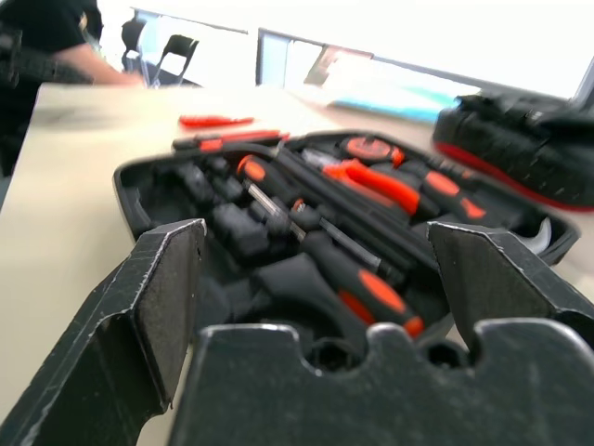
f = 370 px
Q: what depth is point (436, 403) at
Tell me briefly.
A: Point (436, 403) sits about 1.7 inches away.
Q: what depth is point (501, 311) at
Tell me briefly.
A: Point (501, 311) sits about 2.8 inches away.
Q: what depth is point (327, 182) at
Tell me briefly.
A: Point (327, 182) sits about 11.8 inches away.
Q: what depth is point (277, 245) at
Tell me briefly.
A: Point (277, 245) sits about 9.5 inches away.
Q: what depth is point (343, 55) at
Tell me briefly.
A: Point (343, 55) sits about 39.3 inches away.
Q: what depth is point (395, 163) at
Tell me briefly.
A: Point (395, 163) sits about 14.7 inches away.
